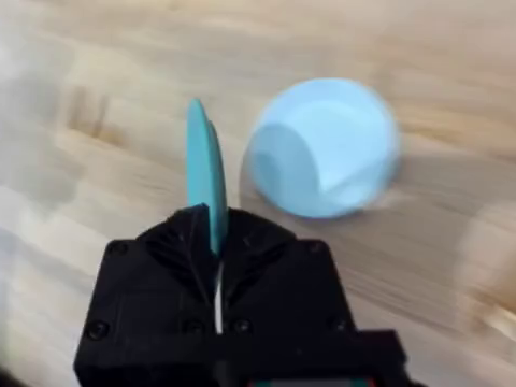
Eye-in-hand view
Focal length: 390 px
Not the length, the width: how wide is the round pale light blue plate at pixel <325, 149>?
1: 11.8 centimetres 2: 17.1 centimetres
1
